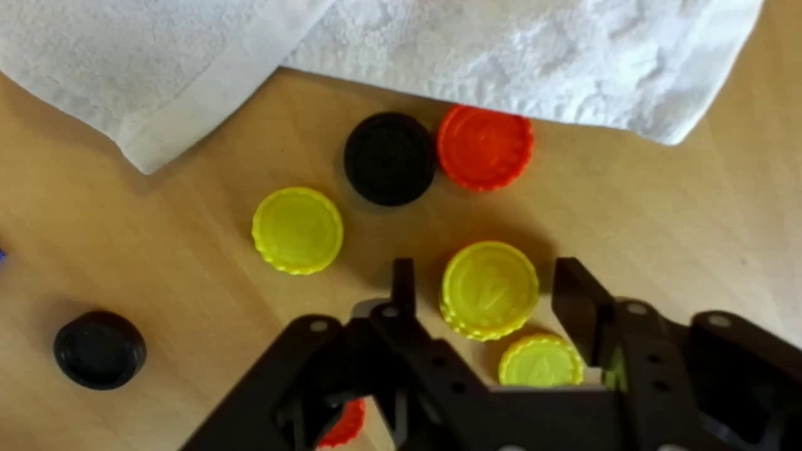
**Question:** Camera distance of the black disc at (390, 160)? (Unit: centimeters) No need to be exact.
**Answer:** ~15 centimeters

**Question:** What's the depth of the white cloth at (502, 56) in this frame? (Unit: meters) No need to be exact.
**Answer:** ~0.13 meters

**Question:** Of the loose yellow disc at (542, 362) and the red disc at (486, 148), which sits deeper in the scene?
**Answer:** the loose yellow disc

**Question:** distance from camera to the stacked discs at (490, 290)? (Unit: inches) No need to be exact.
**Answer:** ~6 inches

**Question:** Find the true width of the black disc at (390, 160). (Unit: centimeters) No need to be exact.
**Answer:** ~3 centimeters

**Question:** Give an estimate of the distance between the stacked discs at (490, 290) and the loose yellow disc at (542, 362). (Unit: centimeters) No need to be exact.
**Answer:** ~4 centimeters

